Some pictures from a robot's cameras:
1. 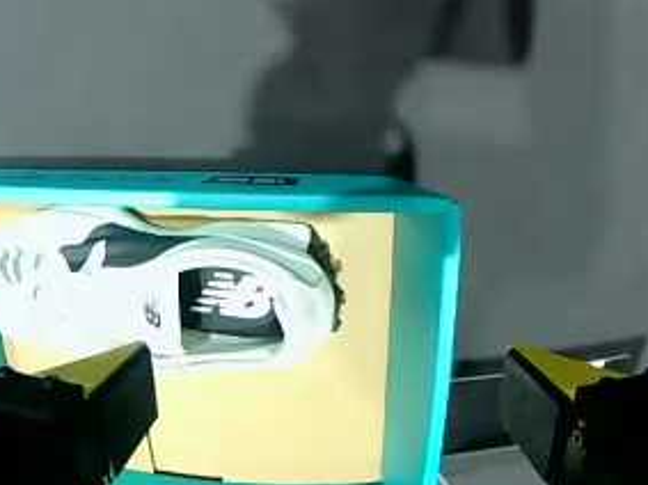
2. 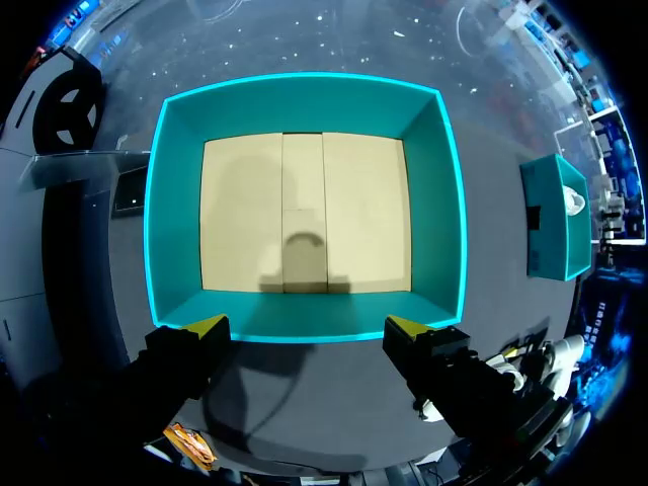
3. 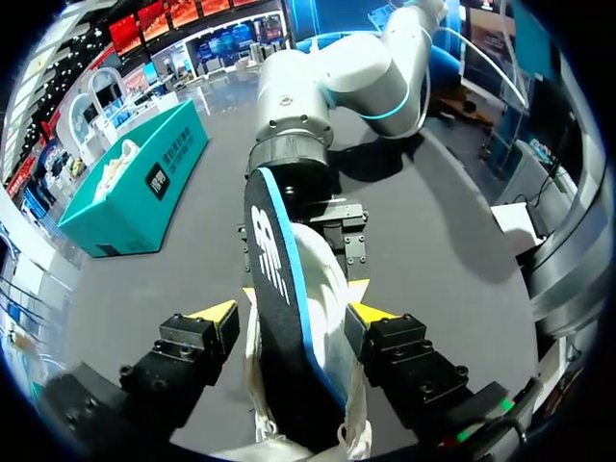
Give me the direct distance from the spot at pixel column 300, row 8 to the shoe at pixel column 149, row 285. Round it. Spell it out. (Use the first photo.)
Twenty-three centimetres.
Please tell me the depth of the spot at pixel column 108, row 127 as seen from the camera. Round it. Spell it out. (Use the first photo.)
Thirty-five centimetres.
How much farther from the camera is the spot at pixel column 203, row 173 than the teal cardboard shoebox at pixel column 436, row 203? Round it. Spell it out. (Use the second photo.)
Seven centimetres.
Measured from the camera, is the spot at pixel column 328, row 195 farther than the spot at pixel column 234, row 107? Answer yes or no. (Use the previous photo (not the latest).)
Yes.
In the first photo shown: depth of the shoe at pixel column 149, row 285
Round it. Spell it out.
Twenty-eight centimetres.
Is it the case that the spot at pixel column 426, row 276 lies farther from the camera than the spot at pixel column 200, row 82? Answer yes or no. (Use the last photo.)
No.
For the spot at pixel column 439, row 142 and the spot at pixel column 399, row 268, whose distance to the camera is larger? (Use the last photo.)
The spot at pixel column 439, row 142.
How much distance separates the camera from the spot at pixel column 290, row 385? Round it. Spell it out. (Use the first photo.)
Forty centimetres.
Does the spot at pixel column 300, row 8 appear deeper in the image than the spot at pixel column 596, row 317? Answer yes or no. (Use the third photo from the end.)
No.
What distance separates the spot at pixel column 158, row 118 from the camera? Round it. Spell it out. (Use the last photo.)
Forty-one centimetres.
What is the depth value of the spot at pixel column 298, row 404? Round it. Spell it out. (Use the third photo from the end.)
Forty centimetres.
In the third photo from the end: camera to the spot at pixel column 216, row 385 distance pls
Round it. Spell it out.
Thirty-nine centimetres.
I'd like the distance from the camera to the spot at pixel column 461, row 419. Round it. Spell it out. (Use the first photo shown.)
Forty-two centimetres.
